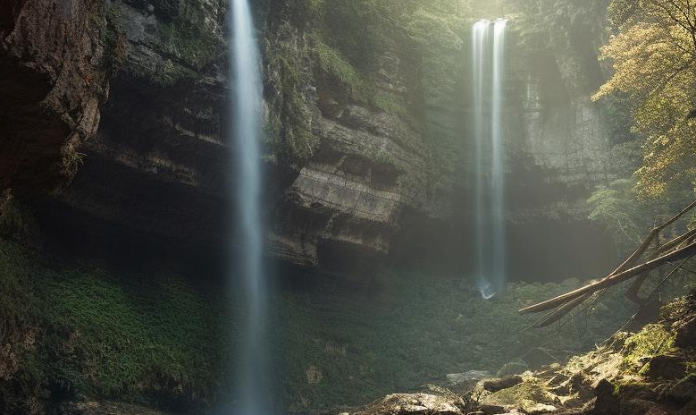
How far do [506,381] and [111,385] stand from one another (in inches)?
460

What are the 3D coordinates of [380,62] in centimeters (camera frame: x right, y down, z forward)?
(156, -699, 3228)

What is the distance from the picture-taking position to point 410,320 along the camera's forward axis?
31649 millimetres

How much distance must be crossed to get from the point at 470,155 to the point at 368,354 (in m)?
12.0

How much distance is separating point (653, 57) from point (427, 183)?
612 inches

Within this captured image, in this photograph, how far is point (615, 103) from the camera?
33182mm

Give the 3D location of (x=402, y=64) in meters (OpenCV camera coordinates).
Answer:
(2.74, -7.10, 33.40)

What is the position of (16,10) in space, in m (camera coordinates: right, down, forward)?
(-3.16, -1.87, 6.43)

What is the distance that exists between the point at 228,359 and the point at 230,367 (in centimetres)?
28

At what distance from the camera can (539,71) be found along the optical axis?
36155 millimetres

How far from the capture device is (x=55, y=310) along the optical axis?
19.8m

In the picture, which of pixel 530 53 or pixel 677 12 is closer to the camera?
pixel 677 12

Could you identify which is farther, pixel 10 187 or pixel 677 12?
pixel 677 12

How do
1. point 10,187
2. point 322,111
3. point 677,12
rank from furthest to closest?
point 322,111 → point 677,12 → point 10,187

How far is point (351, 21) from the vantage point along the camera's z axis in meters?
31.2

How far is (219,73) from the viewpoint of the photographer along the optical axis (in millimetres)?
21647

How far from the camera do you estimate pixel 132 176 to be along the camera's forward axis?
2132 centimetres

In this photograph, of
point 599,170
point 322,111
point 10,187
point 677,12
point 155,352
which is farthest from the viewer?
point 599,170

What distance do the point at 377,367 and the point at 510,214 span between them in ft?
38.5

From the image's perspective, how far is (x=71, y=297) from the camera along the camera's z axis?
20.7 m

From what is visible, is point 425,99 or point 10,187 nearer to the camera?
point 10,187

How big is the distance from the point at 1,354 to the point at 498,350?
2219 centimetres

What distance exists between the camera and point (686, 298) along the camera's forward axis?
1430 cm
